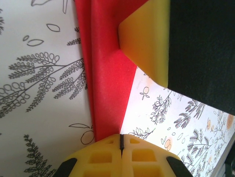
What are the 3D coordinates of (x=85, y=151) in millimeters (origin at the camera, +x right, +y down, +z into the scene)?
(-16, 30, 69)

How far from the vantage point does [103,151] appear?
0.070 metres

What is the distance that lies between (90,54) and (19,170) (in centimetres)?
6.1

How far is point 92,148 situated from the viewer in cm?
7.2

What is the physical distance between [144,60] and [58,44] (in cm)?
3.9

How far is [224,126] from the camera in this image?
246mm

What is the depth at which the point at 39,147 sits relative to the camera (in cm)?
6.5

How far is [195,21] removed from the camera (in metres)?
0.041

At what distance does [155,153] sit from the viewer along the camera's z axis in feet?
0.218

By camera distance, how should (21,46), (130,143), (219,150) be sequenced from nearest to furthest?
(21,46)
(130,143)
(219,150)

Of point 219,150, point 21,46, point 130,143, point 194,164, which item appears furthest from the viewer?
point 219,150

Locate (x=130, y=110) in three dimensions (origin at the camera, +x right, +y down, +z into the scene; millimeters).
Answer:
(8, 15, 99)

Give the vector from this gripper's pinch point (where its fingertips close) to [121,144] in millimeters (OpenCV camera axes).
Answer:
(-1, -5, -18)

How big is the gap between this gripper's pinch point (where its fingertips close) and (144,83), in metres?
0.043

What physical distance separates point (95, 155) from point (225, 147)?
1.004 feet

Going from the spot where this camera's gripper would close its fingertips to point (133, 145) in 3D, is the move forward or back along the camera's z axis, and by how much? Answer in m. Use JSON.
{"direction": "back", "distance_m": 0.020}

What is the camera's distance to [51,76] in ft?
0.213

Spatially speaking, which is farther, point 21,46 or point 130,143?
point 130,143

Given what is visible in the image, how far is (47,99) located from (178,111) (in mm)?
120

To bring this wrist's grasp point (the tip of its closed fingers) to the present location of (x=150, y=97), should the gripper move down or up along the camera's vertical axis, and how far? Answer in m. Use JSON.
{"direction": "up", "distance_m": 0.028}

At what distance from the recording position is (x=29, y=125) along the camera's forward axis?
2.43 inches

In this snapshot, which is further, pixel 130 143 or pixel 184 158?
pixel 184 158

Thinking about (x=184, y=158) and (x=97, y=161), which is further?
(x=184, y=158)

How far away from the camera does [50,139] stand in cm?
6.8

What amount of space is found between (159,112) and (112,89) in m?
0.057

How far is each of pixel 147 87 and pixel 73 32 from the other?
0.063 m

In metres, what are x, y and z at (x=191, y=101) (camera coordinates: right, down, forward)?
(0.080, 0.014, 0.155)
